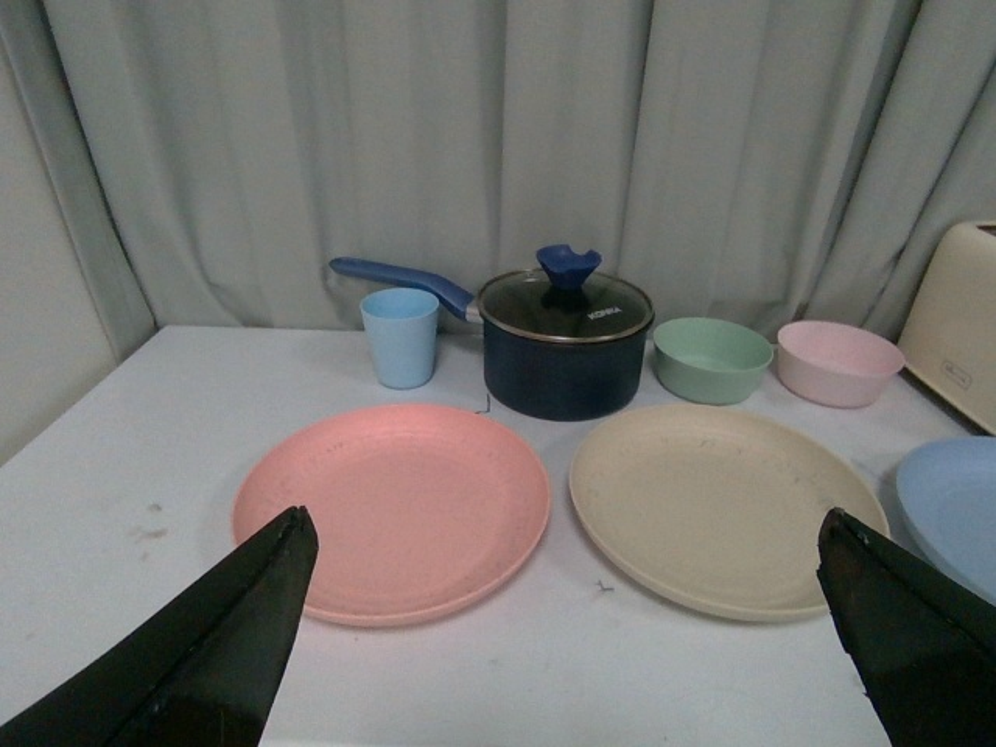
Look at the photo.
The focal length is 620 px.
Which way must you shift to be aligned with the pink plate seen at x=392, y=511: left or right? Left.
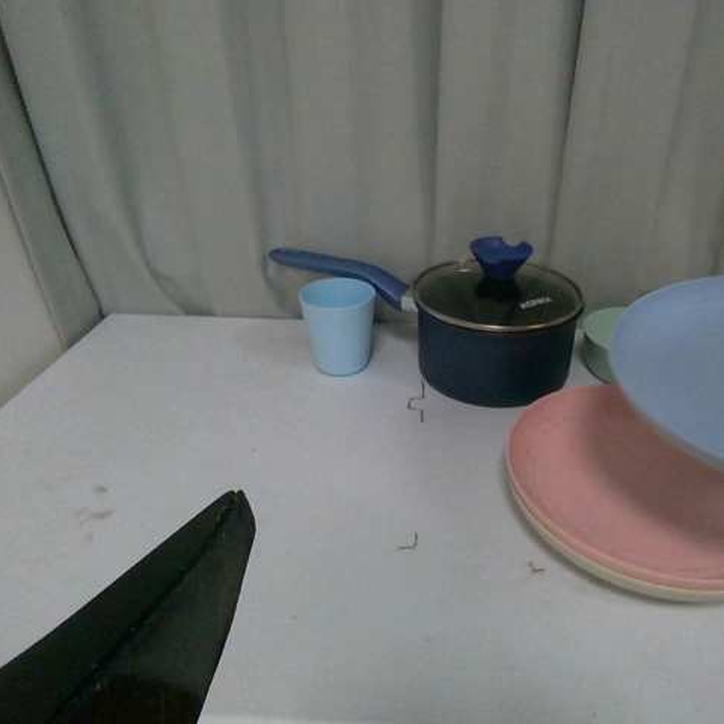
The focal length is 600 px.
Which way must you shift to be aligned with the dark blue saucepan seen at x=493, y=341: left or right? Right.
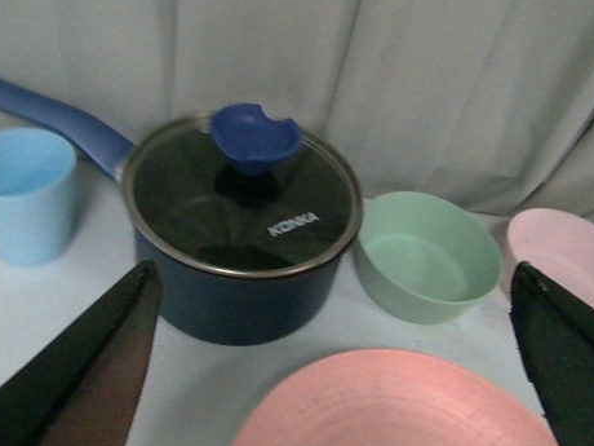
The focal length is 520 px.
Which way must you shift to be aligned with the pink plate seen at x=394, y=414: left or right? Right.
